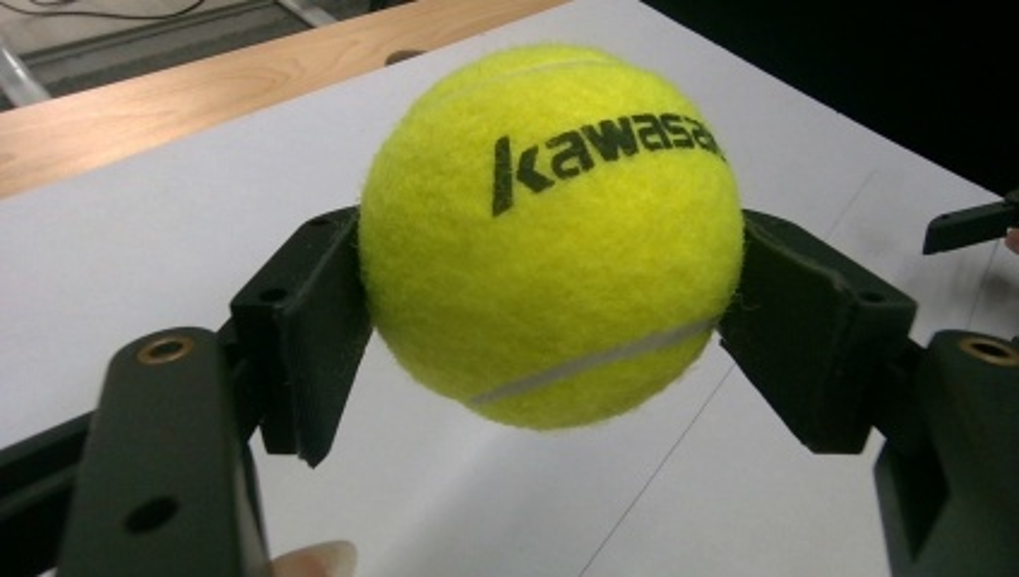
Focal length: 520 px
In camera coordinates, the tennis ball has a depth of 7cm.
The real-world width of the tennis ball is close to 6cm.
